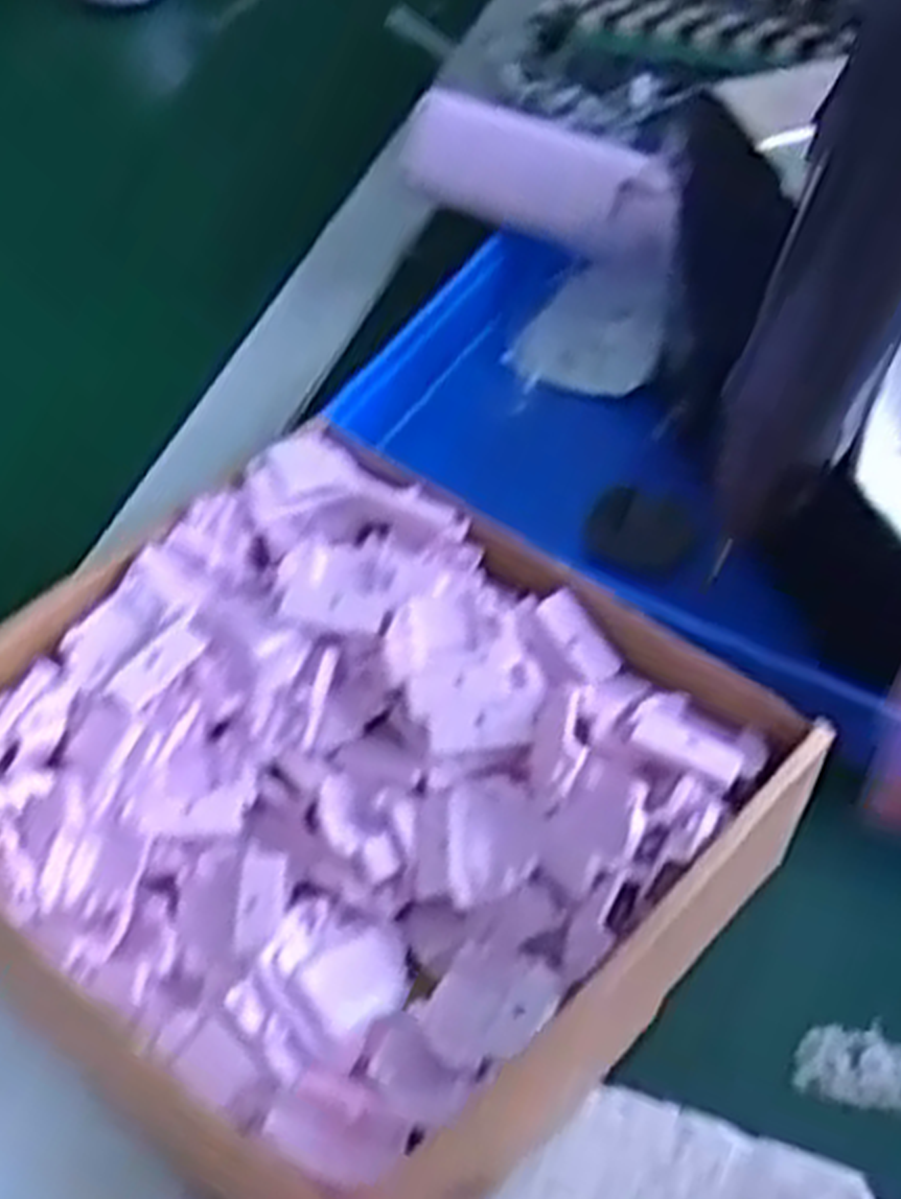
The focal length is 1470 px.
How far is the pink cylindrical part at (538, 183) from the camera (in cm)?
59.1
